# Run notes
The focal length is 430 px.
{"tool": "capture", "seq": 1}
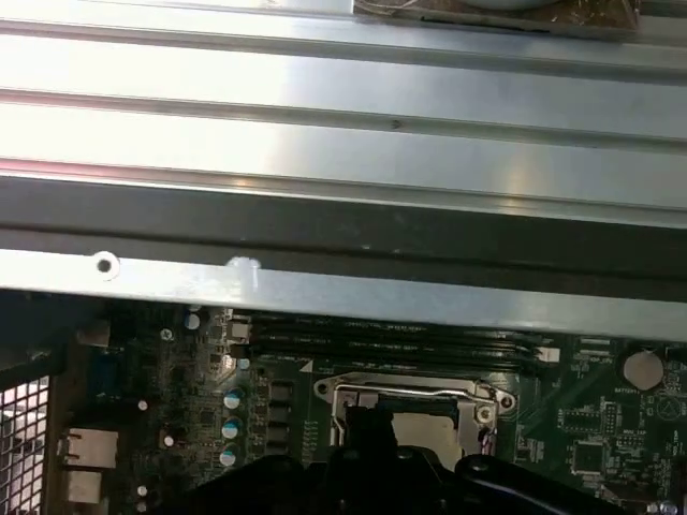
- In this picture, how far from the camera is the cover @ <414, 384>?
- 215 millimeters
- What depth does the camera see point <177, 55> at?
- 242 millimeters
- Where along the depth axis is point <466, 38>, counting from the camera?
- 242 millimeters
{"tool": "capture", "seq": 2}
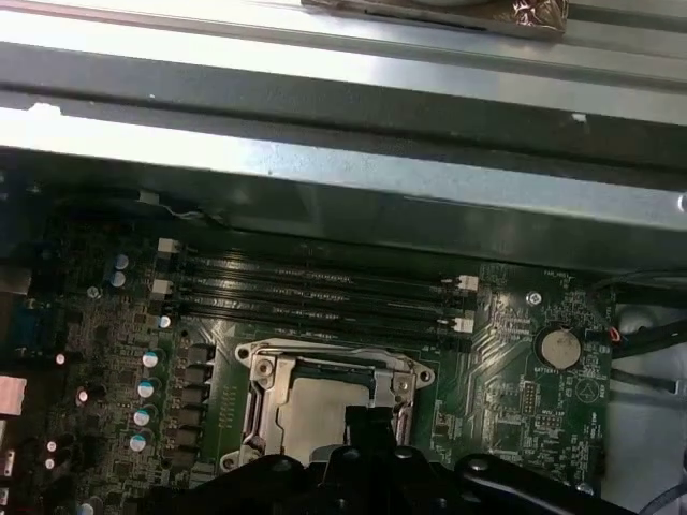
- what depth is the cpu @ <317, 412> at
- 209 millimeters
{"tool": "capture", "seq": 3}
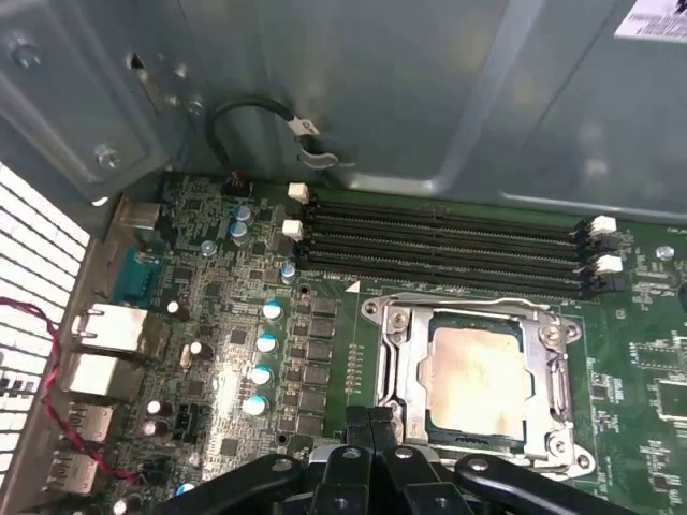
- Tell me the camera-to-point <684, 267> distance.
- 211 millimeters
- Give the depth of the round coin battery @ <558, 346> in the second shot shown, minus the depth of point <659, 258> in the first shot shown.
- 146 millimeters
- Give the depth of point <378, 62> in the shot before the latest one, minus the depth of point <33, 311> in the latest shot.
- 112 millimeters
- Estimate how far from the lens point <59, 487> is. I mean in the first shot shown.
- 189 millimeters
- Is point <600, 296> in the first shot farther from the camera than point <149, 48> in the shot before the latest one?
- No
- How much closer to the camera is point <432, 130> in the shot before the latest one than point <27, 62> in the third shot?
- 34 millimeters
